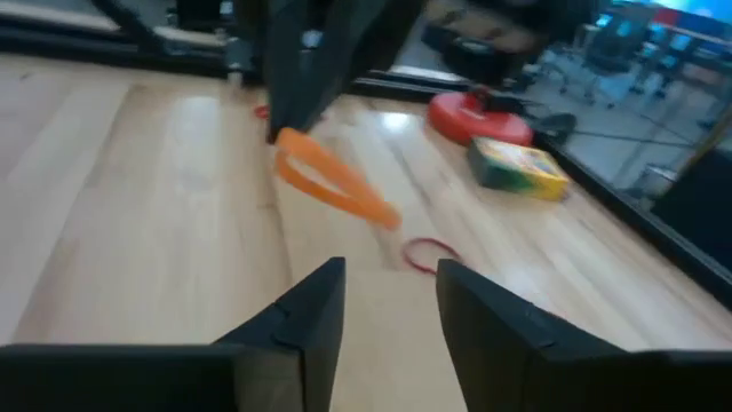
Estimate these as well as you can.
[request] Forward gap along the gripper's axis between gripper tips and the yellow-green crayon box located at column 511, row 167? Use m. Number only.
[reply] 0.294
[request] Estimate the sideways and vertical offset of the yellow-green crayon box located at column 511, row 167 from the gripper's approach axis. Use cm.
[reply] right by 15.0, down by 4.4
